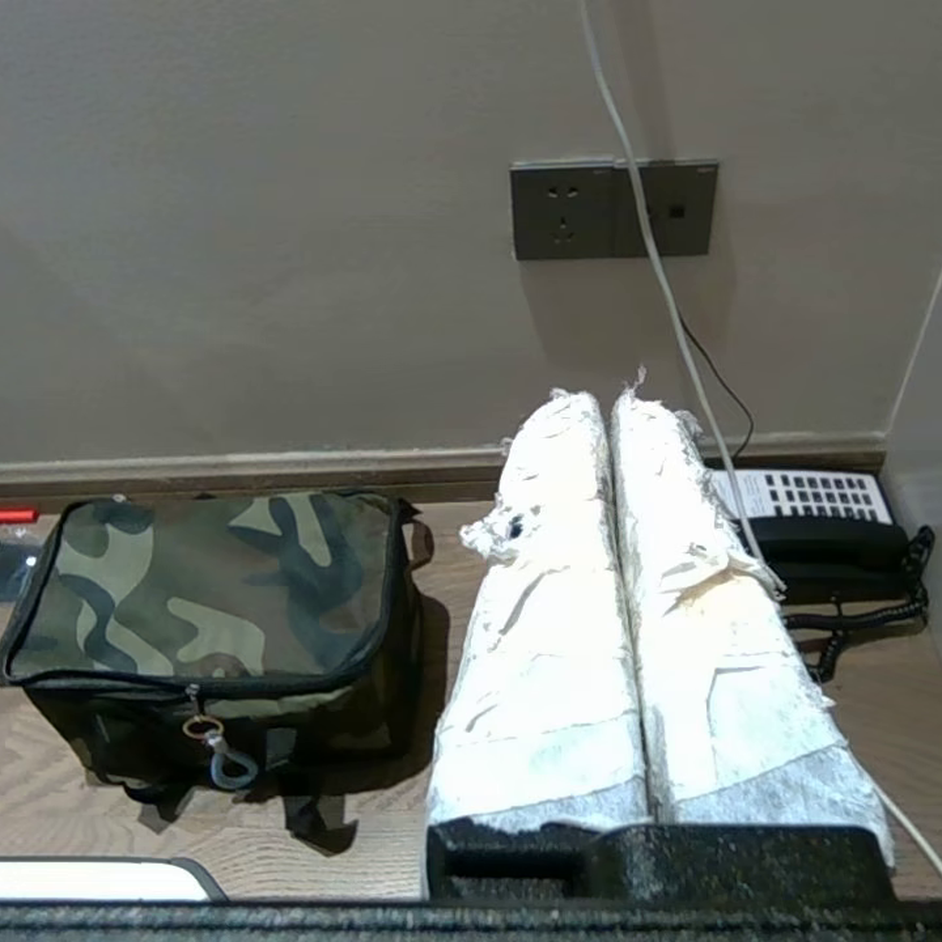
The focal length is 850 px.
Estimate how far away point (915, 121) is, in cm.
69.2
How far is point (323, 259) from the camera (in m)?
0.779
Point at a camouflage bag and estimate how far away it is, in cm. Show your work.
Position in the image: (213, 590)
Edge pixels: (204, 778), (213, 496)
Apparent size = √((213 - 204)² + (778 - 496)²) = 282 px
True size ≈ 25.0 cm
Depth = focal length · true size / apparent size = 850 · 25.0 / 282 = 75.4 cm
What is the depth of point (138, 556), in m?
0.742
